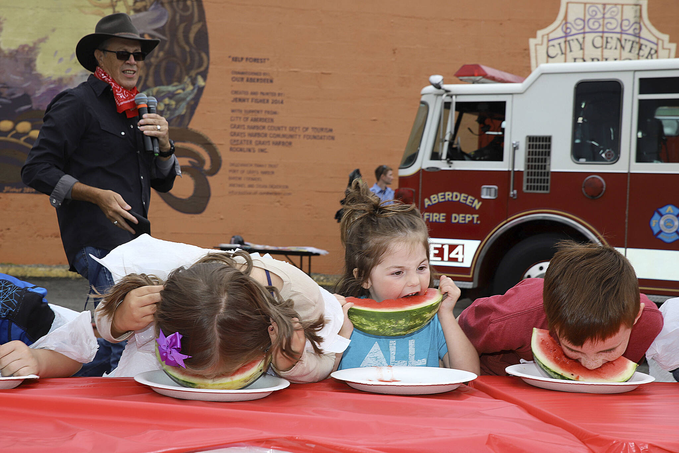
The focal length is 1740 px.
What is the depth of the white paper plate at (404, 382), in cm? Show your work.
Opposite edges: (331, 376), (477, 376)
Actual span: about 36.9 cm
Span in pixels = 477 - 331 = 146 px
Depth = focal length * actual span / span in pixels = 1740 * 36.9 / 146 = 439.8 cm
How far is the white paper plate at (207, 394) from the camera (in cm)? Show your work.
Opposite edges: (134, 379), (288, 386)
Actual span: about 34.0 cm
Span in pixels = sqrt((288 - 134)^2 + (386 - 379)^2) = 154 px
Depth = focal length * actual span / span in pixels = 1740 * 34.0 / 154 = 384.2 cm
